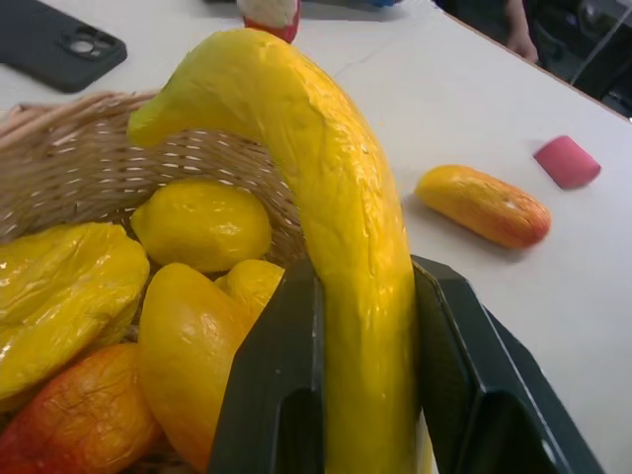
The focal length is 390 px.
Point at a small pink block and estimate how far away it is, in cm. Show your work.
Location: (566, 162)
Edge pixels: (549, 142), (587, 185)
Apparent size = √((587 - 549)² + (185 - 142)²) = 57 px
True size ≈ 6.2 cm
Depth = focal length × true size / apparent size = 390 × 6.2 / 57 = 42.4 cm
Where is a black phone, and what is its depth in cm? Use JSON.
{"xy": [59, 47], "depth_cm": 36.3}
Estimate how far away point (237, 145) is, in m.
0.22
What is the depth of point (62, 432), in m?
0.13
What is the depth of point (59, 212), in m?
0.20
